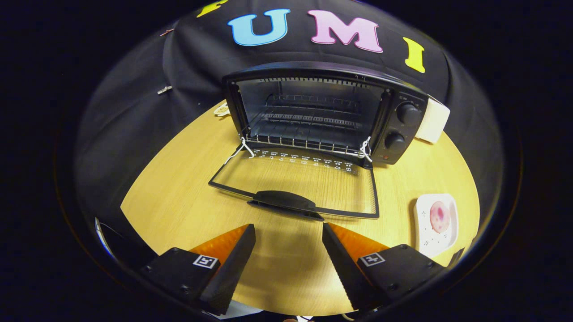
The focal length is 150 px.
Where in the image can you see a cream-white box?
(433, 120)

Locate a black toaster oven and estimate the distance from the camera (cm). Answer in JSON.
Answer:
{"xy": [394, 129], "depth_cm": 18.6}

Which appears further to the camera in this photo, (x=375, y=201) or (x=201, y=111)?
(x=201, y=111)

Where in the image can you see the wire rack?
(304, 132)

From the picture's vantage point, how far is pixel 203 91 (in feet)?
2.127

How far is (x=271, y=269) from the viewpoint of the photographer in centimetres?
15.0

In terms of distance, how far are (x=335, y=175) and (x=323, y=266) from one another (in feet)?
0.565

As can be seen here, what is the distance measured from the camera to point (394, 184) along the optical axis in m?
0.231

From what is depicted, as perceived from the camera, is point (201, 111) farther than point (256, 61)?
Yes

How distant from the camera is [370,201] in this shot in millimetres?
210

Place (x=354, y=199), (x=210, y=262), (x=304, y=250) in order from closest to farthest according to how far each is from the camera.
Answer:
(x=210, y=262) → (x=304, y=250) → (x=354, y=199)

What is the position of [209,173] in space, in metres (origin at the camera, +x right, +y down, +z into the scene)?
(-0.174, 0.017, 0.283)

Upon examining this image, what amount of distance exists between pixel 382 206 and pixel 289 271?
0.187 m

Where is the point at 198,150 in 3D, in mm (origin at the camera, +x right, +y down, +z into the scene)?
(-258, -54, 350)

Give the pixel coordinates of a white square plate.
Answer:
[425,241]

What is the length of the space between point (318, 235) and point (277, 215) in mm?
69

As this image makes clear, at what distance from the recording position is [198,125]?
0.463 meters

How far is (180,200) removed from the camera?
237mm

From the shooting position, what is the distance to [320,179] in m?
0.249

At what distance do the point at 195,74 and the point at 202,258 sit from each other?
972mm

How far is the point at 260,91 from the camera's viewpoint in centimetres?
28.2

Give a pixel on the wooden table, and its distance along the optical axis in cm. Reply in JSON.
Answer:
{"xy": [179, 197], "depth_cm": 24.4}
